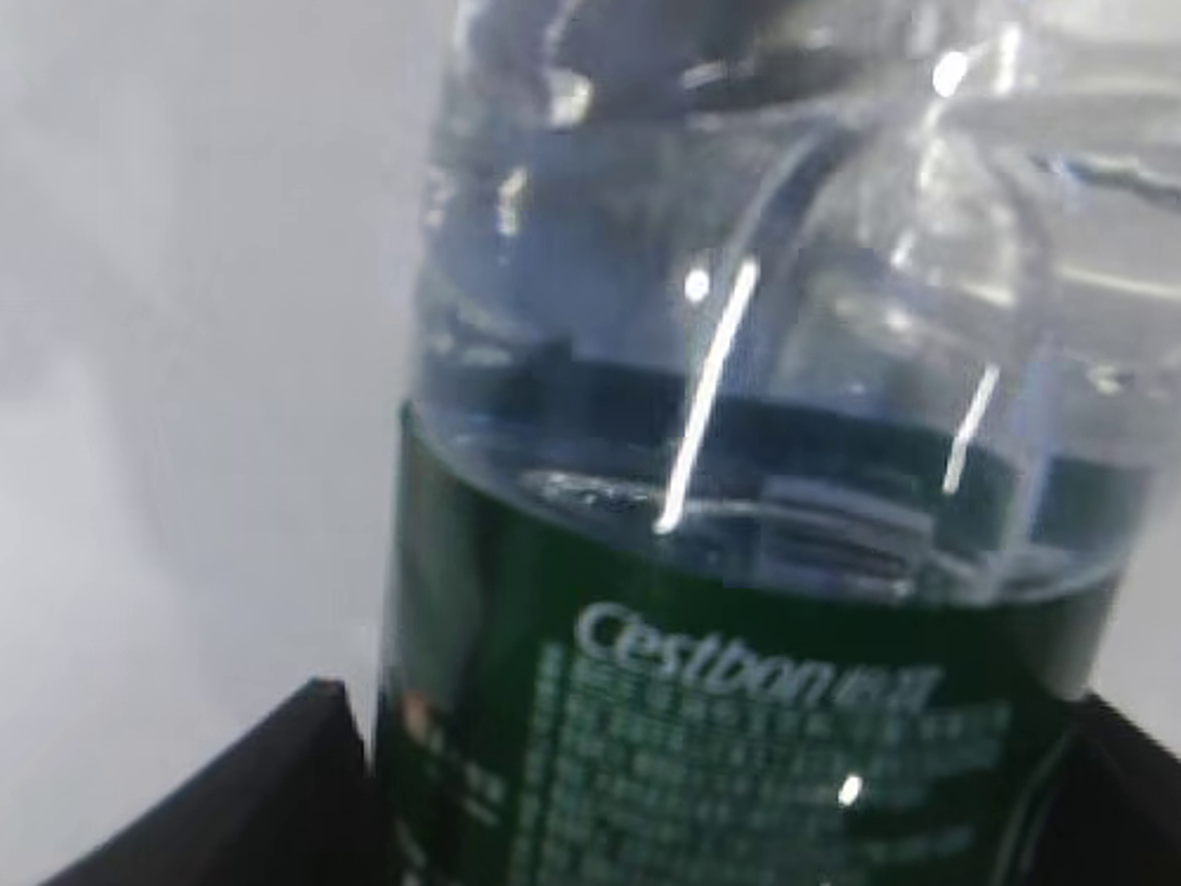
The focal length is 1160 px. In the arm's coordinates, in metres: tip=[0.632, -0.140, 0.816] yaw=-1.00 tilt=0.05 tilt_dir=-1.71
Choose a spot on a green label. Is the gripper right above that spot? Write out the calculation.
Green label: at (709, 825)
Where the gripper would land: (678, 712)
Offset right in the image ≈ 0.000 m
Offset up in the image ≈ 0.019 m (as if seen from straight overhead; perspective puts the point's pixel below the landing spot)
Image right, in the arm's axes = (cos(yaw), sin(yaw)) = (cos(-1.00), sin(-1.00)) = (0.540, -0.841)
Image up, in the arm's axes = (-sin(yaw), cos(yaw)) = (0.841, 0.540)
Move = offset right * image right + offset up * image up = 0.000 * (0.540, -0.841) + 0.019 * (0.841, 0.540) = (0.016, 0.010) m
New position = tip + move = (0.632, -0.140) + (0.016, 0.010) = (0.648, -0.130) m
Distance to move = sqrt(0.016^2 + 0.010^2) = 0.019 m
Lined up (within 0.02 m)? 0.019 < 0.02, so yes
